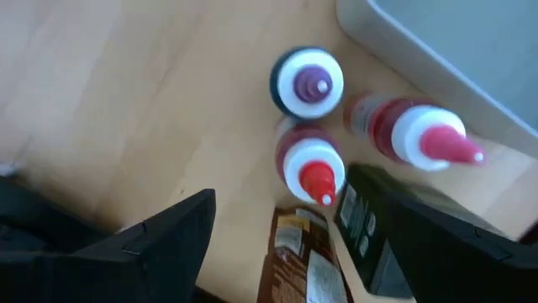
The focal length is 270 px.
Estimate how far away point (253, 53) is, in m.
0.20
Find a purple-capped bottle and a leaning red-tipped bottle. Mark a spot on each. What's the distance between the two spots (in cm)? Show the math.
Purple-capped bottle: pixel (308, 81), depth ≈ 11.0 cm
Leaning red-tipped bottle: pixel (412, 135), depth ≈ 12.3 cm
Difference in the image plane ≈ 5.3 cm
Depth difference = 12.3 - 11.0 = 1.3 cm
Total distance = √(difference in the image plane² + depth difference²) = √(5.3² + 1.3²) = 5.5 cm
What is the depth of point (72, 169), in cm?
22.2
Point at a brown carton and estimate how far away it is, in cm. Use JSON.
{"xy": [296, 261], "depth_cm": 17.8}
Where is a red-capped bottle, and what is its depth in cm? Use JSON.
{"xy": [310, 172], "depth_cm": 11.8}
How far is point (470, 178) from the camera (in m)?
0.23
